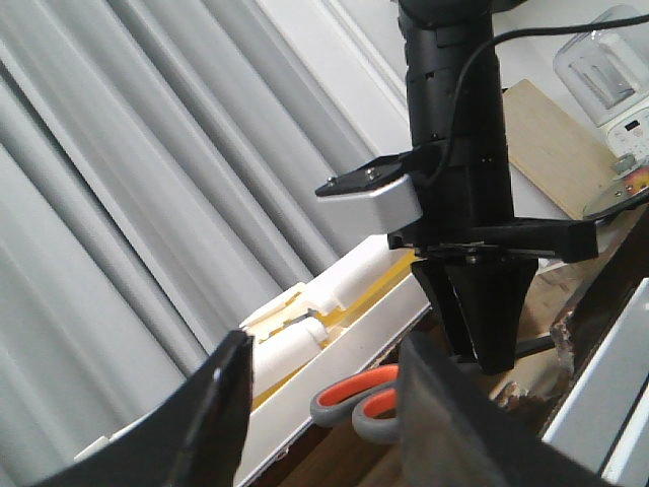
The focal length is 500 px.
What is the projected distance from the fingertips to the scissors along the approach direction?
Around 128 millimeters
Does the ray from the fingers go within 50 millimeters of the scissors?
No
